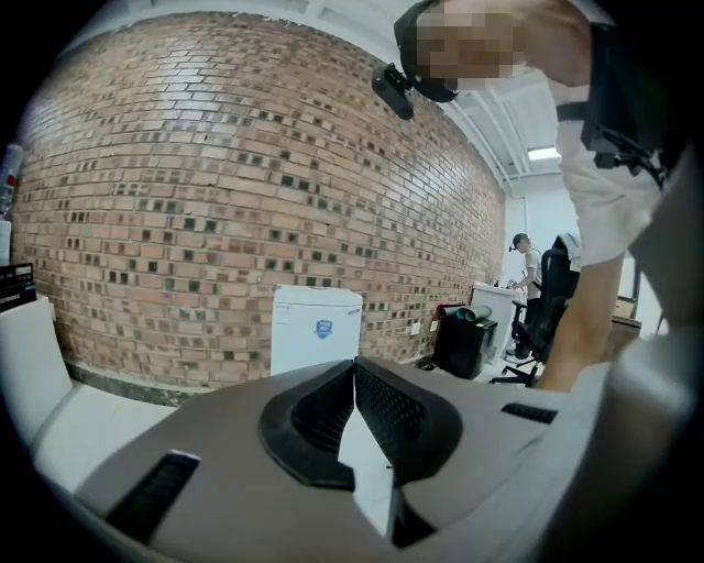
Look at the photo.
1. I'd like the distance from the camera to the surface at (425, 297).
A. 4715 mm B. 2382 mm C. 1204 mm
C.
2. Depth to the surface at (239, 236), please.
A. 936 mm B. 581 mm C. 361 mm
B.
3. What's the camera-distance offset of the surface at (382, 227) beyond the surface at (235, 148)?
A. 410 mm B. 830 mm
A.
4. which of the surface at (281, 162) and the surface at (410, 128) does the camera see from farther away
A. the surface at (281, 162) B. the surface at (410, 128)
B.
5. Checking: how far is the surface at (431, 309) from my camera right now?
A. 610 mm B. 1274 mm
B.
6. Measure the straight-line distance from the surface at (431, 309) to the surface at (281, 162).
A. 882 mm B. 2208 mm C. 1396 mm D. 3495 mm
C.
